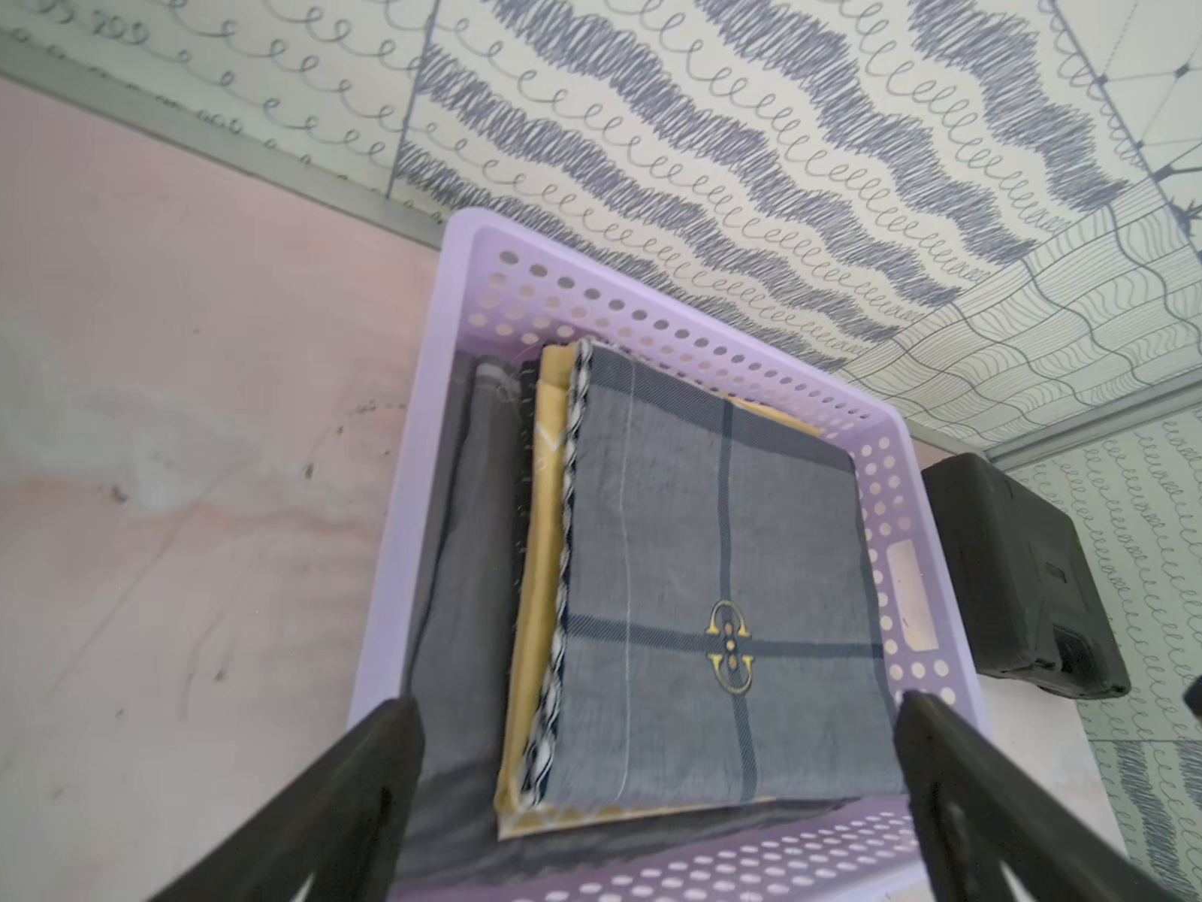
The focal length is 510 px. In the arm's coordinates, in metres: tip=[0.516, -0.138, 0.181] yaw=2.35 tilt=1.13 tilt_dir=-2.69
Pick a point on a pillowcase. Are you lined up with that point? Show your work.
Pillowcase: at (713, 585)
Going straight down, the gripper lands at: (464, 754)
Offset right in the image ≈ 0.096 m
Offset up in the image ≈ 0.067 m
Image right, in the arm's axes = (cos(yaw), sin(yaw)) = (cos(2.35), sin(2.35)) = (-0.703, 0.711)
Image up, in the arm's axes = (-sin(yaw), cos(yaw)) = (-0.711, -0.703)
Move = offset right × image right + offset up × image up = 0.096 × (-0.703, 0.711) + 0.067 × (-0.711, -0.703) = (-0.115, 0.021) m
Goal = tip + move = (0.516, -0.138) + (-0.115, 0.021) = (0.401, -0.117) m
Length of the move = √((-0.115)² + 0.021²) = 0.117 m
Lined up (within 0.02 m)? 0.117 ≥ 0.02, so no
